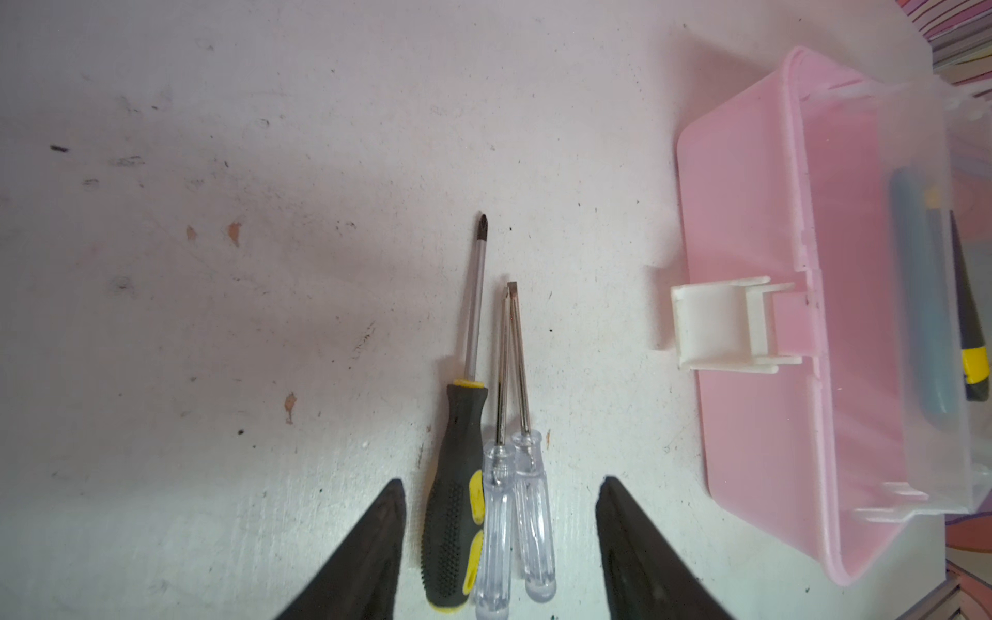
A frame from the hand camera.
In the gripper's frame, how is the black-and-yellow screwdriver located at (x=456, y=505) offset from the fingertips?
1.6 centimeters left / 4.2 centimeters down / 2.9 centimeters forward.
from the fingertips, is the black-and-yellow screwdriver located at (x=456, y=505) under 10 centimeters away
Yes.
